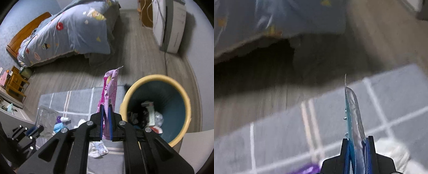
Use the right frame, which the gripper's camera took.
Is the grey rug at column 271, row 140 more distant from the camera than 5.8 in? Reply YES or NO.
YES
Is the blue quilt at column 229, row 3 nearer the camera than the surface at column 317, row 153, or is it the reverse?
The surface at column 317, row 153
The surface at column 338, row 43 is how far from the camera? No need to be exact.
82 cm
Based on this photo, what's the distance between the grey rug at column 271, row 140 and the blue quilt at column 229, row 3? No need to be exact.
51 cm
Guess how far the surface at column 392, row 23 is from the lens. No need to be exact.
86 cm
